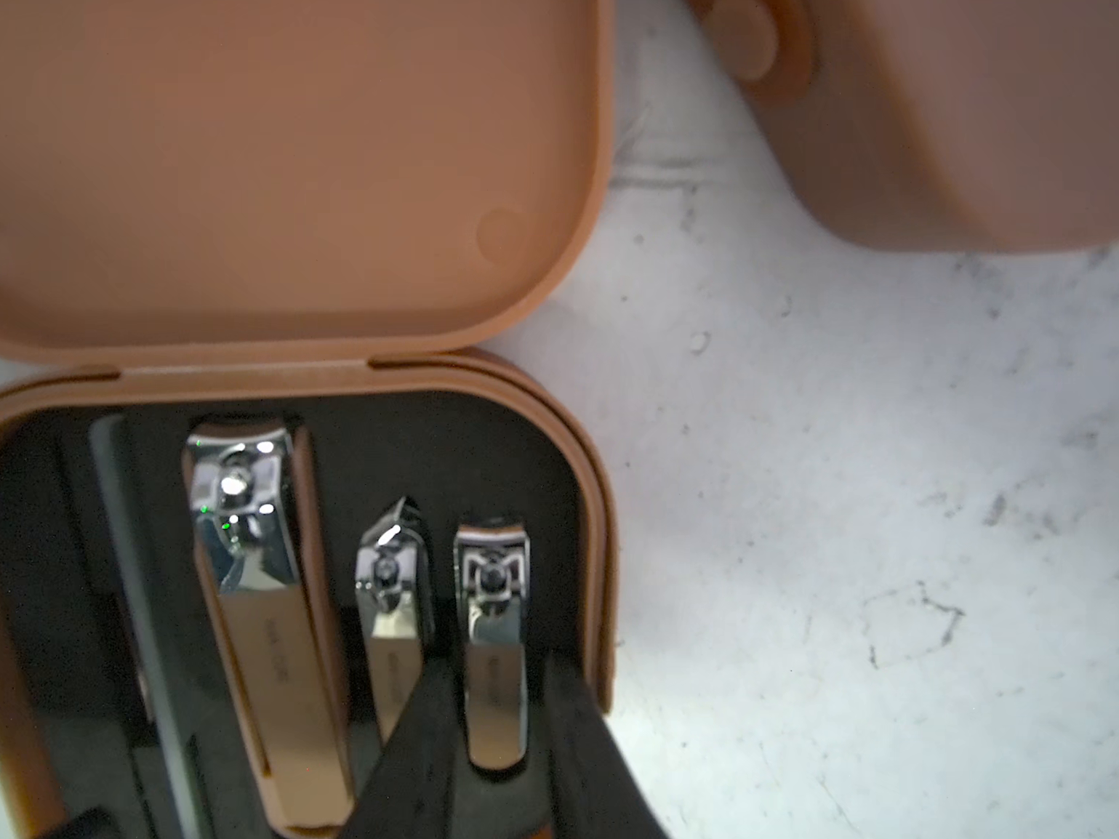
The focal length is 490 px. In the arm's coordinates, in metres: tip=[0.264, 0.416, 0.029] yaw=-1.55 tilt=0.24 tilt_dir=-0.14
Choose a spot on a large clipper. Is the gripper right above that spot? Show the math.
Large clipper: pixel (265, 621)
Spot straight below the gripper: (498, 687)
Gap right in the picture: about -0.039 m
Gap up in the picture: about 0.020 m
Picture right, in the arm's axes = (cos(yaw), sin(yaw)) = (cos(-1.55), sin(-1.55)) = (0.021, -1.000)
Picture up, in the arm's axes = (-sin(yaw), cos(yaw)) = (1.000, 0.021)
Move = gap right * picture right + gap up * picture up = -0.039 * (0.021, -1.000) + 0.020 * (1.000, 0.021) = (0.019, 0.039) m
New position = tip + move = (0.264, 0.416) + (0.019, 0.039) = (0.283, 0.455) m
Length of the move = sqrt(0.019^2 + 0.039^2) = 0.043 m
Lined up (within 0.02 m)? 0.043 >= 0.02, so no
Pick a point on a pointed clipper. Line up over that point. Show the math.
Pointed clipper: pixel (392, 585)
Spot straight below the gripper: (498, 687)
Gap right in the picture: about -0.019 m
Gap up in the picture: about 0.023 m
Picture right, in the arm's axes = (cos(yaw), sin(yaw)) = (cos(-1.55), sin(-1.55)) = (0.021, -1.000)
Picture up, in the arm's axes = (-sin(yaw), cos(yaw)) = (1.000, 0.021)
Move = gap right * picture right + gap up * picture up = -0.019 * (0.021, -1.000) + 0.023 * (1.000, 0.021) = (0.023, 0.019) m
New position = tip + move = (0.264, 0.416) + (0.023, 0.019) = (0.287, 0.435) m
Length of the move = sqrt(0.023^2 + 0.019^2) = 0.030 m
Lined up before the move (within 0.02 m)? 0.030 >= 0.02, so no
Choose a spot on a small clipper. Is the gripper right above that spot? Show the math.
Small clipper: pixel (491, 585)
Spot straight below the gripper: (498, 687)
Gap right in the picture: about -0.002 m
Gap up in the picture: about 0.024 m
Picture right, in the arm's axes = (cos(yaw), sin(yaw)) = (cos(-1.55), sin(-1.55)) = (0.021, -1.000)
Picture up, in the arm's axes = (-sin(yaw), cos(yaw)) = (1.000, 0.021)
Move = gap right * picture right + gap up * picture up = -0.002 * (0.021, -1.000) + 0.024 * (1.000, 0.021) = (0.024, 0.003) m
New position = tip + move = (0.264, 0.416) + (0.024, 0.003) = (0.288, 0.419) m
Length of the move = sqrt(0.024^2 + 0.003^2) = 0.024 m
Lined up (within 0.02 m)? 0.024 >= 0.02, so no
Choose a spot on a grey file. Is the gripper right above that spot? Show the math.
Grey file: pixel (138, 585)
Spot straight below the gripper: (498, 687)
Gap right in the picture: about -0.062 m
Gap up in the picture: about 0.024 m
Picture right, in the arm's axes = (cos(yaw), sin(yaw)) = (cos(-1.55), sin(-1.55)) = (0.021, -1.000)
Picture up, in the arm's axes = (-sin(yaw), cos(yaw)) = (1.000, 0.021)
Move = gap right * picture right + gap up * picture up = -0.062 * (0.021, -1.000) + 0.024 * (1.000, 0.021) = (0.023, 0.063) m
New position = tip + move = (0.264, 0.416) + (0.023, 0.063) = (0.287, 0.479) m
Length of the move = sqrt(0.023^2 + 0.063^2) = 0.067 m
Lined up (within 0.02 m)? 0.067 >= 0.02, so no
